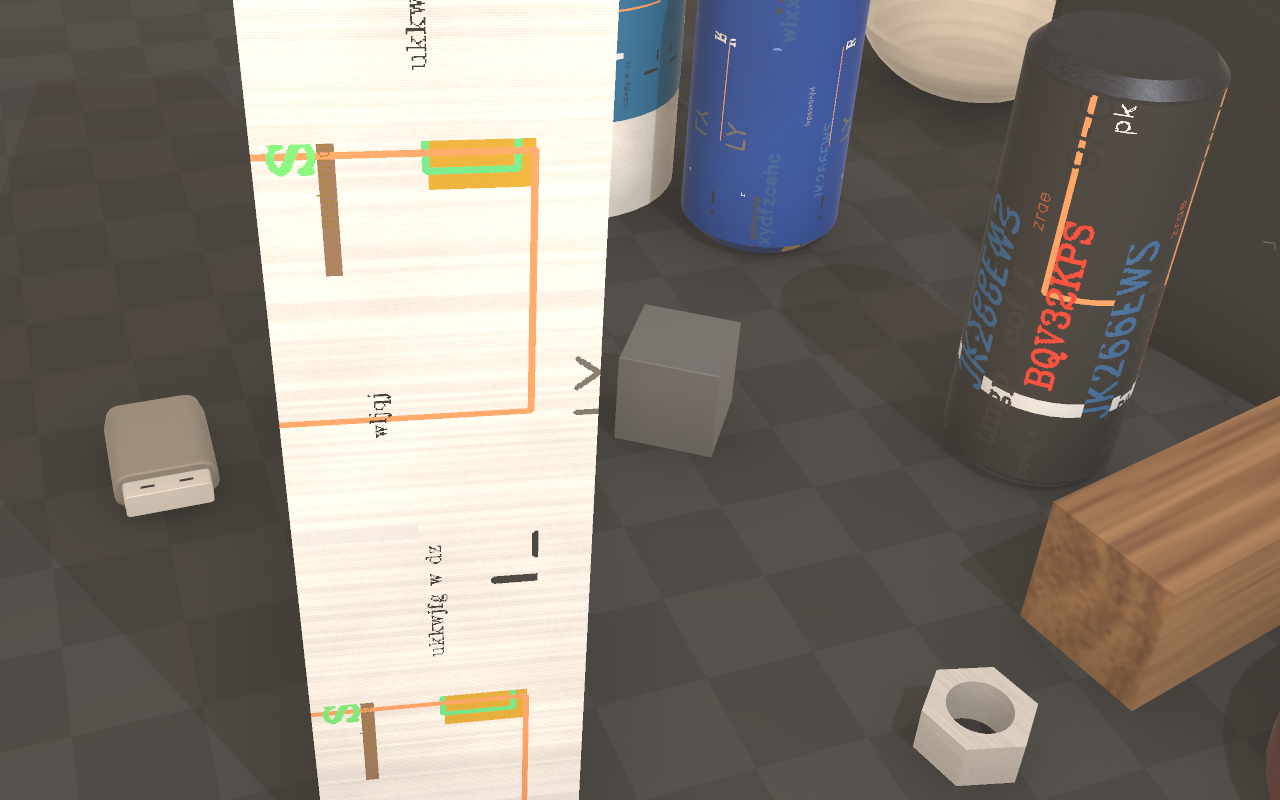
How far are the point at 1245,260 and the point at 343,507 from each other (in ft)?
1.08

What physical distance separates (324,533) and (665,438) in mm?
192

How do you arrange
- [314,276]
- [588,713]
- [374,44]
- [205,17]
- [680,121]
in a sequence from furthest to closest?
[205,17] → [680,121] → [588,713] → [314,276] → [374,44]

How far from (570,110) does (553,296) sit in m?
0.04

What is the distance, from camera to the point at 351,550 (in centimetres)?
28.7

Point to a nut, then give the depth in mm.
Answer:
(985, 707), 380 mm

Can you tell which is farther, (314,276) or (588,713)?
(588,713)

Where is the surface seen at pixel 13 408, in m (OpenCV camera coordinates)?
(-0.192, 0.003, 0.463)

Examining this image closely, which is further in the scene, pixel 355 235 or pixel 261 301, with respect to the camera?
pixel 261 301

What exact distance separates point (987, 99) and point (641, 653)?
1.195 feet

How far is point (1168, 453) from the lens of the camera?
409 mm

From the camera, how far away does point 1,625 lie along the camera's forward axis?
1.281 feet

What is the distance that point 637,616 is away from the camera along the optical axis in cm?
40.6

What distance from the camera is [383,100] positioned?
23.3 centimetres

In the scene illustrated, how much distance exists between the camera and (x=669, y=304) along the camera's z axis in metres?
0.53

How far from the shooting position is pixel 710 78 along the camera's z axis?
52.7 cm

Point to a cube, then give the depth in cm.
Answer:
(676,380), 44.9 cm

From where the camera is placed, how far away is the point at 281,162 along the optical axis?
236mm

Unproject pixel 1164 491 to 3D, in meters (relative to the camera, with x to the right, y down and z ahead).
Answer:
(0.138, 0.024, 0.396)
